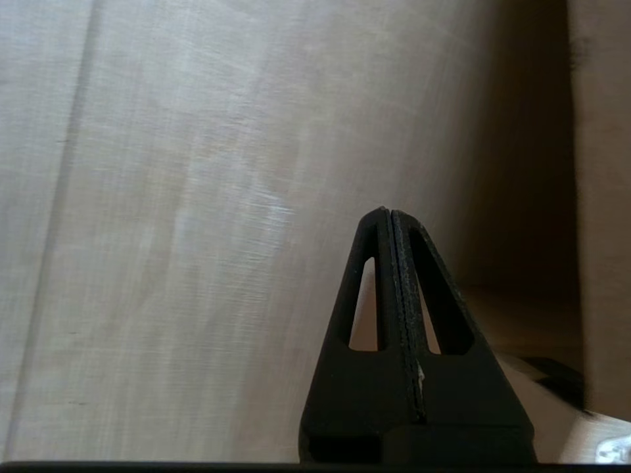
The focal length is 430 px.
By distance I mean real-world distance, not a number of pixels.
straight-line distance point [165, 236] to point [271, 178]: 0.063 m.
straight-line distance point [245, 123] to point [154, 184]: 0.055 m.
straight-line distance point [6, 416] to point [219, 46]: 0.205 m.
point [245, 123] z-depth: 0.228 m.
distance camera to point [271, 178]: 0.237 m.
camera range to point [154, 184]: 0.218 m.
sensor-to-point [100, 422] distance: 0.230 m.
